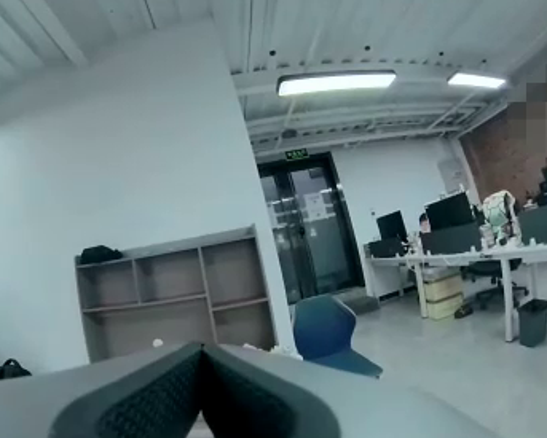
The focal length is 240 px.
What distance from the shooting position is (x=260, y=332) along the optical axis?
1.09 meters

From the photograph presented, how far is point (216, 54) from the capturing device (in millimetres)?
1331

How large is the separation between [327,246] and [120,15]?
396.7 cm

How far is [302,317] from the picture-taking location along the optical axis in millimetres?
1594

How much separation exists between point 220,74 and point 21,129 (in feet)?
4.74

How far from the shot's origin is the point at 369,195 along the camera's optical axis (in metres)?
4.18

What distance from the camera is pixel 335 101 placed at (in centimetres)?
299.3

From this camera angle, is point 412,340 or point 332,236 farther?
point 332,236

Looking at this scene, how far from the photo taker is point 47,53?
105.2 cm

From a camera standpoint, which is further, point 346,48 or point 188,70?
point 346,48

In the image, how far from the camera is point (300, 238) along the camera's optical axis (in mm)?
4034

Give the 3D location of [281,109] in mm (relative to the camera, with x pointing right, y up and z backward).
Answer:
(141, 1364, -2912)

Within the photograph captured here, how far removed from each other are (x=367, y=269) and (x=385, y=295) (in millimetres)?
553

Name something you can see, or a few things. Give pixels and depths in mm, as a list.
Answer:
- blue chair [338,336]: 1569 mm

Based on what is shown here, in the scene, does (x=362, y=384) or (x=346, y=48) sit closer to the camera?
(x=362, y=384)

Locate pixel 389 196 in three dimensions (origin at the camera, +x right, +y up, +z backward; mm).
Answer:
(2042, 384, -4227)

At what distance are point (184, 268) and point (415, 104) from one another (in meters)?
3.90

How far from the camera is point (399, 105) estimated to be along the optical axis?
3234mm
